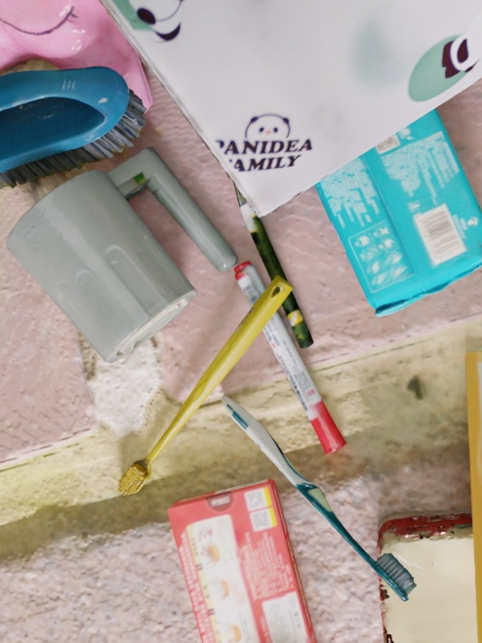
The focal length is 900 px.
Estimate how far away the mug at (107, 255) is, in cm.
60.6
